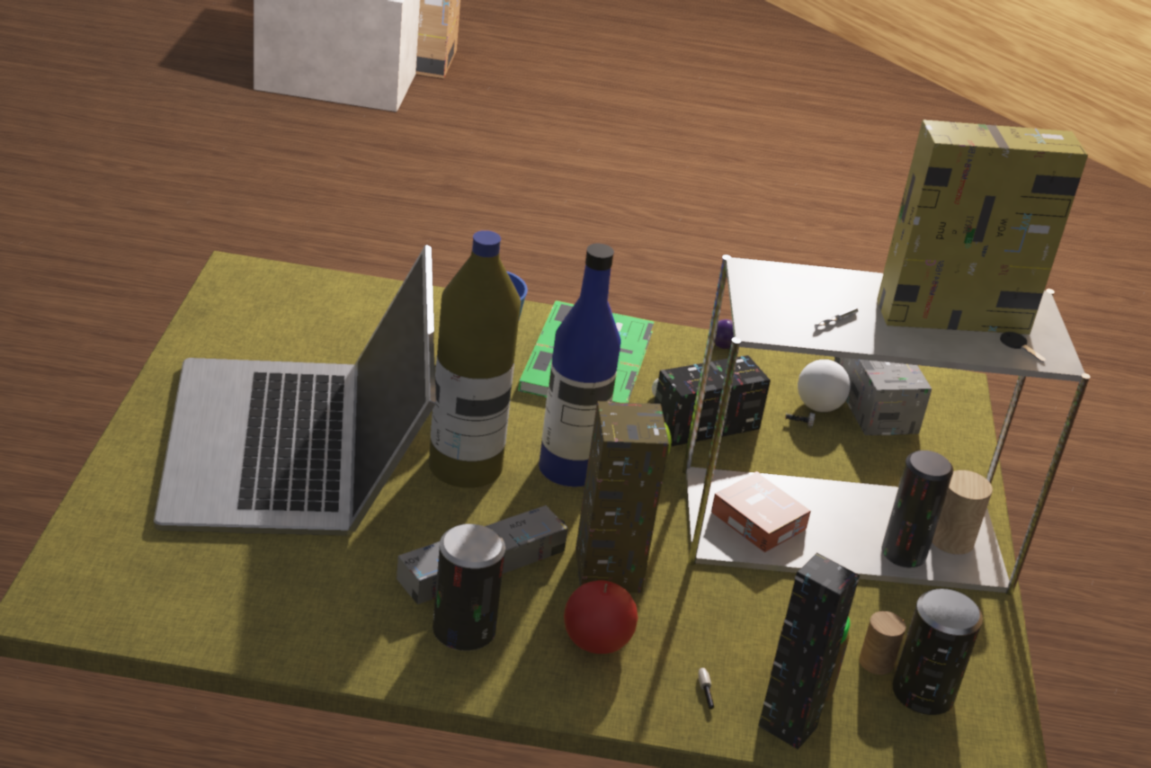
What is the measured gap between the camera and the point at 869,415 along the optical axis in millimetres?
2073

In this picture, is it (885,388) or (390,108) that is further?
(390,108)

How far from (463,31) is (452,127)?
0.606 m

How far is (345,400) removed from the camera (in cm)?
200.6

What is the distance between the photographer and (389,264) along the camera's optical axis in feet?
11.709

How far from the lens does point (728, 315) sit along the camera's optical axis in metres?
3.556

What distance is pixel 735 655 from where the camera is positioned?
1.735m

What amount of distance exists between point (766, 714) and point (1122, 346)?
2275 mm

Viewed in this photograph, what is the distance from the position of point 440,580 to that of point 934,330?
22.84 inches

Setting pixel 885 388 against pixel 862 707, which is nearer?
pixel 862 707

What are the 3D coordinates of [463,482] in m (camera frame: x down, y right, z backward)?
(0.114, -0.130, -1.908)

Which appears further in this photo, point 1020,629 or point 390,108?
point 390,108

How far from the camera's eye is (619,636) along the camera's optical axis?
5.504ft

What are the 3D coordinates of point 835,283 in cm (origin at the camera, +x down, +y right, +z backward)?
(-10.9, 28.4, -179.2)

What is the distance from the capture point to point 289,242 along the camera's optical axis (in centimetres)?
359.9

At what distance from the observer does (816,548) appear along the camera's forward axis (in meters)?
1.882

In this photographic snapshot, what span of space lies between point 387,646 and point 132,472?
396 mm
